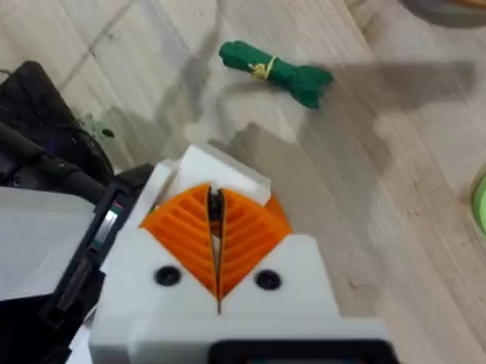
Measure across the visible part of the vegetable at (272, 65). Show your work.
True size ≈ 9.7 cm
Opposite edges: (226, 42), (323, 92)
Size in the image = sqrt((323 - 226)^2 + (92 - 42)^2) = 109 px
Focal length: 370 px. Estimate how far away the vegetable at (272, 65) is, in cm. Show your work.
Depth = focal length * true size / size in the image = 370 * 9.7 / 109 = 32.9 cm
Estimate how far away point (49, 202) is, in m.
0.201
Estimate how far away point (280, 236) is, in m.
0.143
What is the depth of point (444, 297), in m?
0.352
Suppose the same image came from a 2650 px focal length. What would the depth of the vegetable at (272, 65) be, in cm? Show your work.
Depth = focal length * true size / size in the image = 2650 * 9.7 / 109 = 235.8 cm
